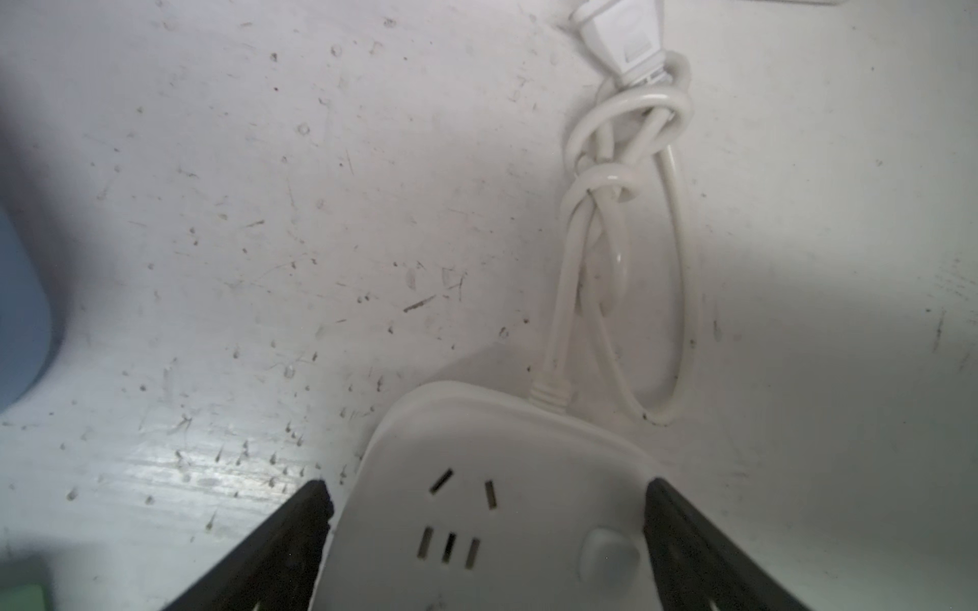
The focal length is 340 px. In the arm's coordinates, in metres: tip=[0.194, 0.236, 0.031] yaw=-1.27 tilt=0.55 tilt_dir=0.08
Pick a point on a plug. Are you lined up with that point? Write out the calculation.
Plug: pixel (619, 26)
Where the gripper would land: (483, 495)
Error right in the picture ≈ 0.047 m
Error up in the picture ≈ 0.139 m
Picture right, in the arm's axes = (cos(yaw), sin(yaw)) = (cos(-1.27), sin(-1.27)) = (0.296, -0.955)
Picture up, in the arm's axes = (-sin(yaw), cos(yaw)) = (0.955, 0.296)
Move = error right · picture right + error up · picture up = 0.047 · (0.296, -0.955) + 0.139 · (0.955, 0.296) = (0.147, -0.004) m
New position = tip + move = (0.194, 0.236) + (0.147, -0.004) = (0.341, 0.232) m
Distance to move = √(0.147² + (-0.004)²) = 0.147 m
Lined up (within 0.02 m)? 0.147 ≥ 0.02, so no
